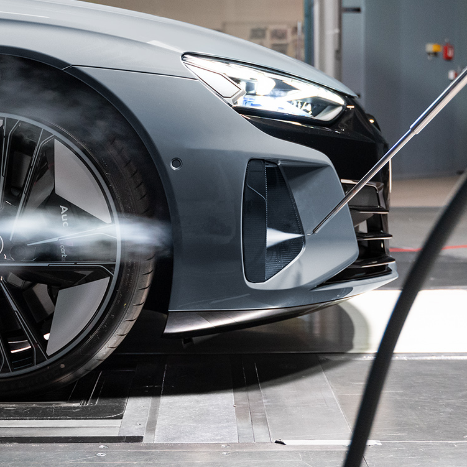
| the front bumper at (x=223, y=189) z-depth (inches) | 82.8 |
